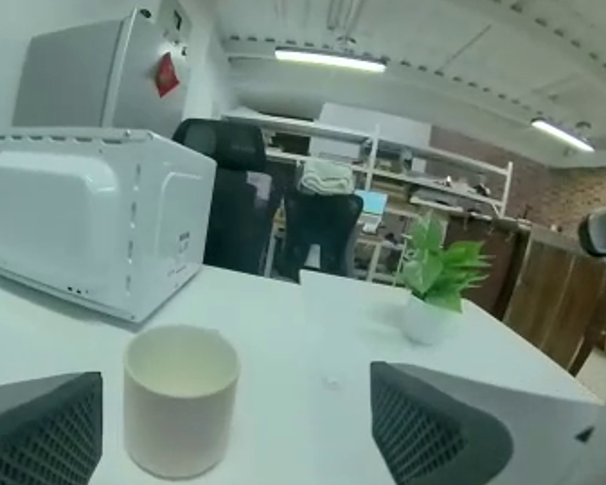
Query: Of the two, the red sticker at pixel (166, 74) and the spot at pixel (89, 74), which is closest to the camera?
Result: spot at pixel (89, 74)
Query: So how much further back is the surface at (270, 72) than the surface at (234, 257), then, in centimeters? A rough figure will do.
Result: 259
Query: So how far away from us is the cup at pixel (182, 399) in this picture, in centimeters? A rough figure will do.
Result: 13
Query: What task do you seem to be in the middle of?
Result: Possibly reaching for a cup
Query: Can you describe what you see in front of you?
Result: A pale cup, a white microwave-like appliance and a small green plant in a white pot are on a white table, with office chairs, cluttered shelves and a brick wall behind them.
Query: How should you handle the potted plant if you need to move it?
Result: Grip it gently by its pot rather than its leaves, and keep it upright.
